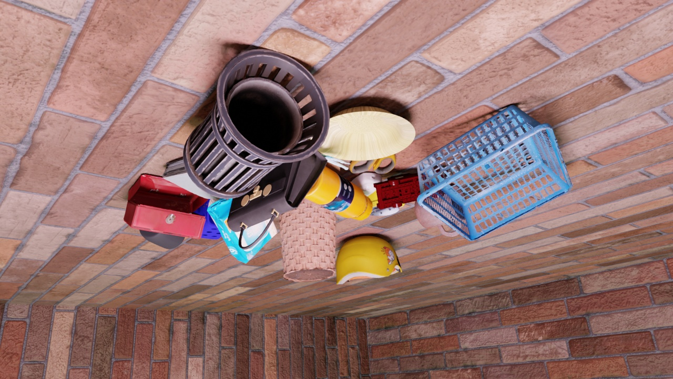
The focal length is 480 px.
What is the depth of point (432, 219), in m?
1.164
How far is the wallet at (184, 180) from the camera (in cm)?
100.9
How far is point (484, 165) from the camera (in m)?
0.939
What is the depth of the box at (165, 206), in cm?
108.9
